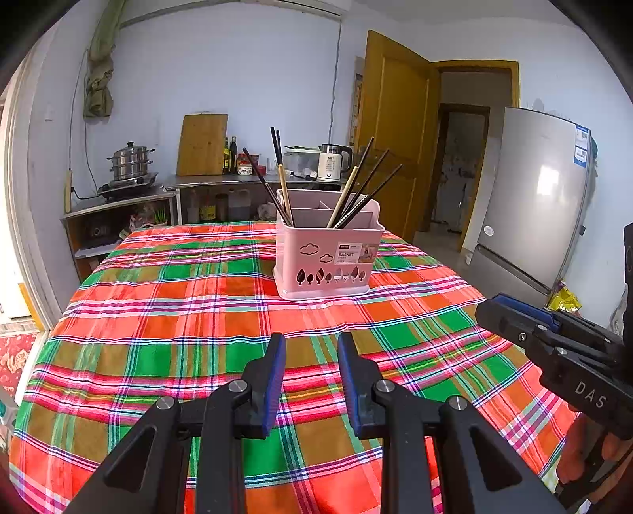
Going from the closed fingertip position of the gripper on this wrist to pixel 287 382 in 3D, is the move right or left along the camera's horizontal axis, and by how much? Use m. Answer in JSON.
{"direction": "left", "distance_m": 0.027}

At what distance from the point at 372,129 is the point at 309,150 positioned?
493 mm

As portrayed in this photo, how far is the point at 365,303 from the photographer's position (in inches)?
14.18

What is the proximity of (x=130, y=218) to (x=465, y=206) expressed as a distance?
4.367m

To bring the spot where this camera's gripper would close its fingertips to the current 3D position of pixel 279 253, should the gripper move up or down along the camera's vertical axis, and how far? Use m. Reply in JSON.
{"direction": "up", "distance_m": 0.070}

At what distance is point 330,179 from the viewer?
1.430 metres

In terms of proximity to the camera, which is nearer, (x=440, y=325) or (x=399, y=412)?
(x=399, y=412)

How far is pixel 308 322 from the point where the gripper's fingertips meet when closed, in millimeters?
180

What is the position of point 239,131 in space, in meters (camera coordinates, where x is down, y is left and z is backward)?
(-1.022, 0.523, -1.436)

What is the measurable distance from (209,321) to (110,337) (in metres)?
0.142

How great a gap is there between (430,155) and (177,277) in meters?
2.214

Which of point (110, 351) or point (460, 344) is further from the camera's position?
point (460, 344)

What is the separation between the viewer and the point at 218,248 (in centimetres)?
44.9

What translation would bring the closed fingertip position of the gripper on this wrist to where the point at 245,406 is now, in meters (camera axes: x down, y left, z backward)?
(0.008, 0.022, 0.061)

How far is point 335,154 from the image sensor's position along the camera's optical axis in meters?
1.366

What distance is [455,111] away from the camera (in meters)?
2.377

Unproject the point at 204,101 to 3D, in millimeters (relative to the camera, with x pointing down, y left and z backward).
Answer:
(-1197, 749, -1219)

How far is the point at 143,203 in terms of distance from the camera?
3.527ft

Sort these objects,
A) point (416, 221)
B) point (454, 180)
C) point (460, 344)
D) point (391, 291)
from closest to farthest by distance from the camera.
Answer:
point (460, 344) → point (391, 291) → point (416, 221) → point (454, 180)

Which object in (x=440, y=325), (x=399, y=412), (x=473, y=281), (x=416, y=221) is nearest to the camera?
(x=399, y=412)

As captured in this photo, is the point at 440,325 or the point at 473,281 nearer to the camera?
the point at 440,325

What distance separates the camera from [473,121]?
2335 mm

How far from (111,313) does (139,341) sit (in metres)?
0.086

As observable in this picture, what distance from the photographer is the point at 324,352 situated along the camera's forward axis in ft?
0.878

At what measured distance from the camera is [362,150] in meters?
1.521

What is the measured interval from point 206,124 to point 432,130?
182.3 centimetres

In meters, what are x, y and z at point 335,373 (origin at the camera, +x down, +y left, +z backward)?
(0.103, -0.023, -0.244)
